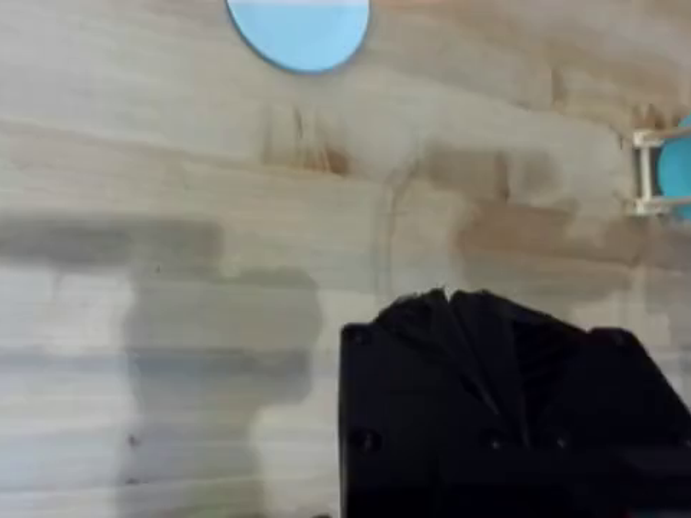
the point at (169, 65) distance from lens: 363 millimeters
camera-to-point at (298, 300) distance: 404 millimeters
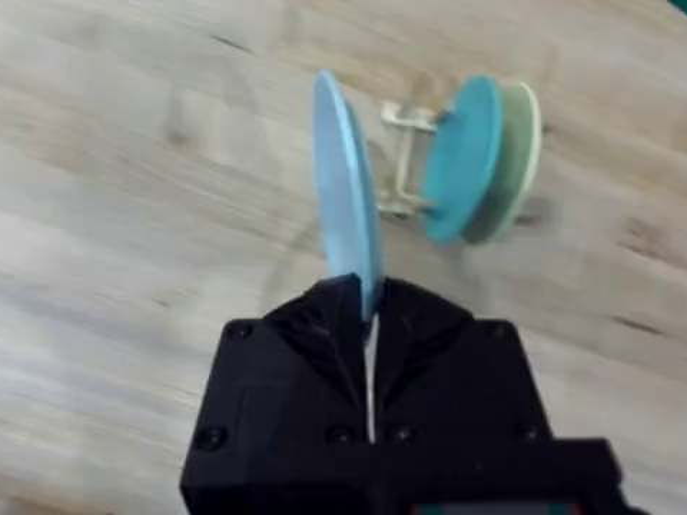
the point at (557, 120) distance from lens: 416 millimeters
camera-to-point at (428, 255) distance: 422 millimeters
